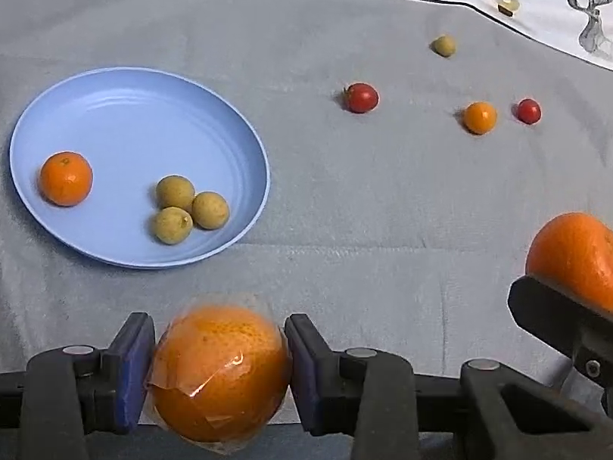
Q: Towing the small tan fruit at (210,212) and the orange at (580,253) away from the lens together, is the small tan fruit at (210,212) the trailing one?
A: No.
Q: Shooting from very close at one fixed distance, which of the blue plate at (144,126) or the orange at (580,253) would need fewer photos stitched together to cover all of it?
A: The orange.
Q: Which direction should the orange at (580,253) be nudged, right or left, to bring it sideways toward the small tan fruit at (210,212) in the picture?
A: Left.
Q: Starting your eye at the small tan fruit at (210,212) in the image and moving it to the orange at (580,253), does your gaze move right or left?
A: Right.
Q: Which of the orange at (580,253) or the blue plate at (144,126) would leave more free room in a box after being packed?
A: The orange.
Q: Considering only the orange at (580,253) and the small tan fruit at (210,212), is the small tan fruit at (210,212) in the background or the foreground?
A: The background.
